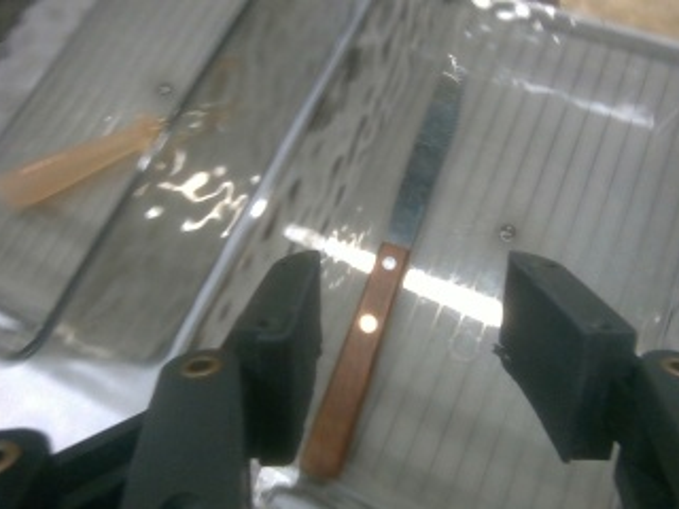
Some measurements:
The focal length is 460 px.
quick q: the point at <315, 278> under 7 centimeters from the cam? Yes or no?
no
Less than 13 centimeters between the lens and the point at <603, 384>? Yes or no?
yes
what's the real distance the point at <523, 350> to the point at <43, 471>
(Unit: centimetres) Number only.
8.0
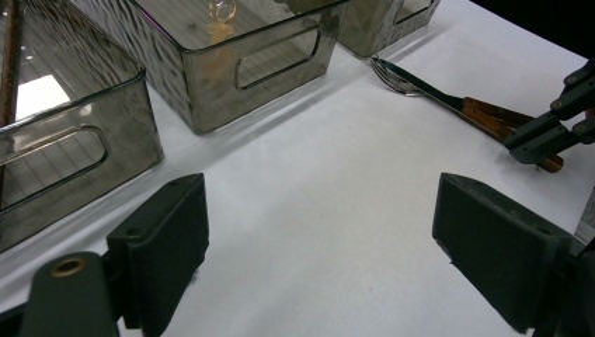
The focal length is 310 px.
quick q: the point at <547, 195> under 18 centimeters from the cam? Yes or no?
no
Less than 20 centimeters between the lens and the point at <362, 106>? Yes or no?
no
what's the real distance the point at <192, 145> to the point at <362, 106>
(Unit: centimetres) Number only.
15.7
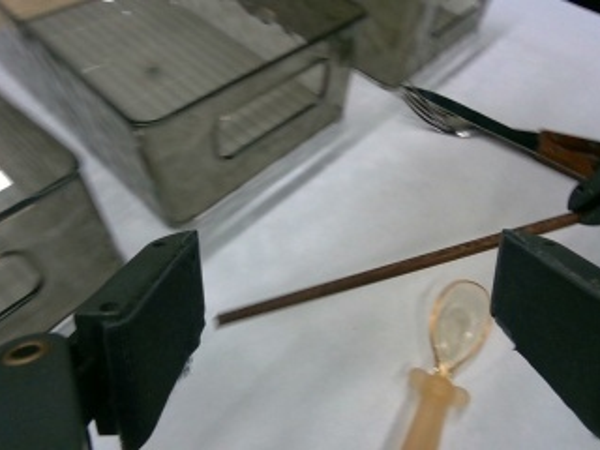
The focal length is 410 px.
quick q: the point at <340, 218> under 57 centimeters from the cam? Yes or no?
yes
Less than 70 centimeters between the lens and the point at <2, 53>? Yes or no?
yes
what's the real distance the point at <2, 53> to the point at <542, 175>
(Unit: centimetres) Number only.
37.0
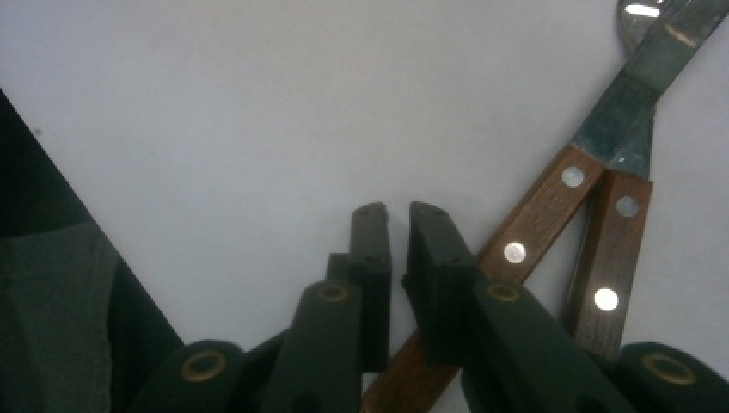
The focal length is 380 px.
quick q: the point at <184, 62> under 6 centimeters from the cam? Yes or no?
no
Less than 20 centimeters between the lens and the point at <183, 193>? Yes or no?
yes
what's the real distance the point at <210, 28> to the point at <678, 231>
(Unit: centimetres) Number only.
17.2
